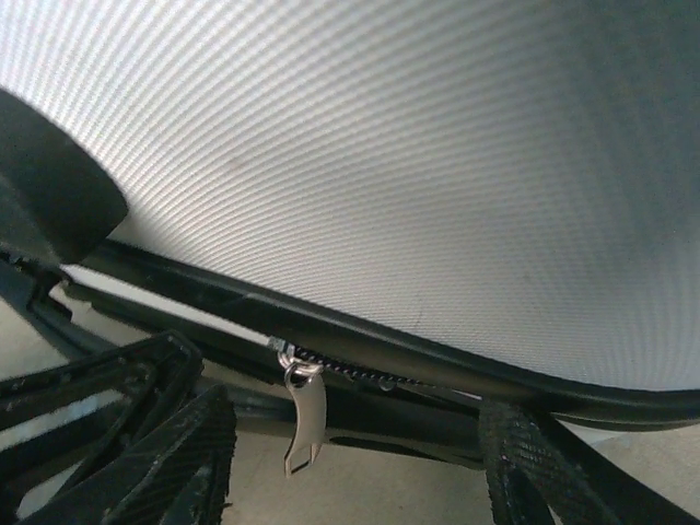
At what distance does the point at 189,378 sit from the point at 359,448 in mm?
88

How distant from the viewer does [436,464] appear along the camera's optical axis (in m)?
0.171

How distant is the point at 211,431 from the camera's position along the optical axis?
0.081 meters

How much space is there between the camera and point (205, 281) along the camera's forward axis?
0.088m

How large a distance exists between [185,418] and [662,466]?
177mm

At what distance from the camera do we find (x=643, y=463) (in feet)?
0.530

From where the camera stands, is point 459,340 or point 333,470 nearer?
point 459,340

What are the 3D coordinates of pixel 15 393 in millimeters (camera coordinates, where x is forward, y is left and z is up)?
(107, 84, -34)

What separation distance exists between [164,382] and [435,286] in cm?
8.9

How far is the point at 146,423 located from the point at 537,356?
94 mm

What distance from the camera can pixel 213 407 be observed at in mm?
83

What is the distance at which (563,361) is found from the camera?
78 mm

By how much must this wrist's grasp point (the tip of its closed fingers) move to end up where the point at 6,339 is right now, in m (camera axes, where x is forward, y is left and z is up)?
(0.143, 0.195, -0.012)

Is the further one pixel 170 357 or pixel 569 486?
pixel 170 357

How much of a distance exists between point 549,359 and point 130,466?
0.072 m

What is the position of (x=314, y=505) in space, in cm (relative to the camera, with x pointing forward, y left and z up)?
(16.9, 1.4, -9.8)

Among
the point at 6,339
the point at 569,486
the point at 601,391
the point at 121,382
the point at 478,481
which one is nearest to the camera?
the point at 569,486

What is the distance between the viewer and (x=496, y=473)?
8.4cm

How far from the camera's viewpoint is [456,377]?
0.084m

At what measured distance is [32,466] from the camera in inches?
4.89

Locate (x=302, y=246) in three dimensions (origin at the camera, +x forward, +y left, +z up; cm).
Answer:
(7.3, 0.8, 0.2)

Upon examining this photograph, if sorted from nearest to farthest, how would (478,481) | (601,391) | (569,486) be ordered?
(569,486) < (601,391) < (478,481)

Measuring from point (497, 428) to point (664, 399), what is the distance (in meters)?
0.031

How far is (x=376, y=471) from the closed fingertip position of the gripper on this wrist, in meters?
0.095

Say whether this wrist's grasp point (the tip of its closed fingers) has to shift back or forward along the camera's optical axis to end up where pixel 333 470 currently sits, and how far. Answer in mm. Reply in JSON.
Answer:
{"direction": "forward", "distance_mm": 80}

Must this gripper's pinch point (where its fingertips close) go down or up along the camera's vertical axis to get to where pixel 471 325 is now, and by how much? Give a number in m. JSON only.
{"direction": "up", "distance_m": 0.021}

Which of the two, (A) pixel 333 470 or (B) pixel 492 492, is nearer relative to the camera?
(B) pixel 492 492
